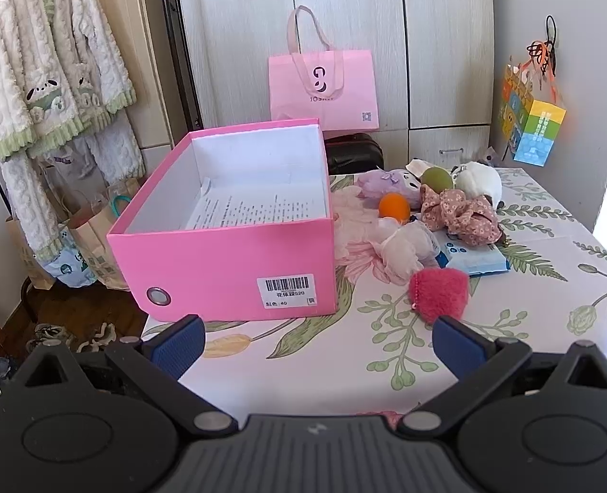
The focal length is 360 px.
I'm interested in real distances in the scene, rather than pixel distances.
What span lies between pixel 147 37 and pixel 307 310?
3.878ft

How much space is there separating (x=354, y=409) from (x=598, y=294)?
30.4 centimetres

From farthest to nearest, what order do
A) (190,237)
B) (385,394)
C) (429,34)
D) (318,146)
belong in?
(429,34)
(318,146)
(190,237)
(385,394)

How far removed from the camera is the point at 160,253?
0.296 meters

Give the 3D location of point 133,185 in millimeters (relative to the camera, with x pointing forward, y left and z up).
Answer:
(1204, 633, 222)

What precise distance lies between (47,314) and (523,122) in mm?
1916

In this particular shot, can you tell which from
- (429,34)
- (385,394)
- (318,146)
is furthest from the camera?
(429,34)

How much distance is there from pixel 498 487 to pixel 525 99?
3.270 ft

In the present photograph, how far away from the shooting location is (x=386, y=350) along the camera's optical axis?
0.298m

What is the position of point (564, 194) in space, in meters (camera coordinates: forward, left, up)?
(0.784, -0.719, 0.138)

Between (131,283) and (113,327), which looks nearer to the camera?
(131,283)

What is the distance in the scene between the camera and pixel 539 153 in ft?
2.624

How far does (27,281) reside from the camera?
1.253 m

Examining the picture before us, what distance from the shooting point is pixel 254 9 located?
35.94 inches

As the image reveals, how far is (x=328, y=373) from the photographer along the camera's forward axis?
0.285m

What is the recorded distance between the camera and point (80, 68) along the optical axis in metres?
0.852

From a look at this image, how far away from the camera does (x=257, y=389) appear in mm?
278

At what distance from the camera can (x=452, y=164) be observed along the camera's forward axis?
4.180ft

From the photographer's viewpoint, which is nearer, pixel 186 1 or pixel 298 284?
pixel 298 284

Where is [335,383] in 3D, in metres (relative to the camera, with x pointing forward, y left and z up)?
(0.275, -0.026, -0.112)

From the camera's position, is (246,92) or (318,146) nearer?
(318,146)

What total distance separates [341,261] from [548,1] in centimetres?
98.0

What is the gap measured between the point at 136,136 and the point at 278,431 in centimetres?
140.8
